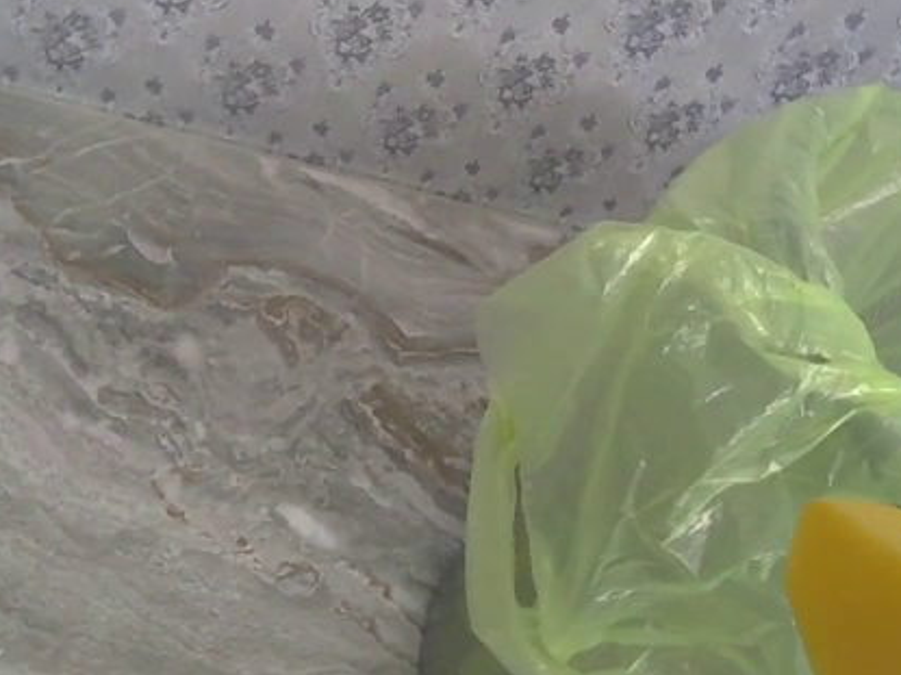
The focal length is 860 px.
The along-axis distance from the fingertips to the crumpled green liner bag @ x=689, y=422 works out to 6.9 centimetres.
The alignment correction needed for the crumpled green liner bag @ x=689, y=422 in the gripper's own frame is 6.6 centimetres to the right and 3.7 centimetres down.
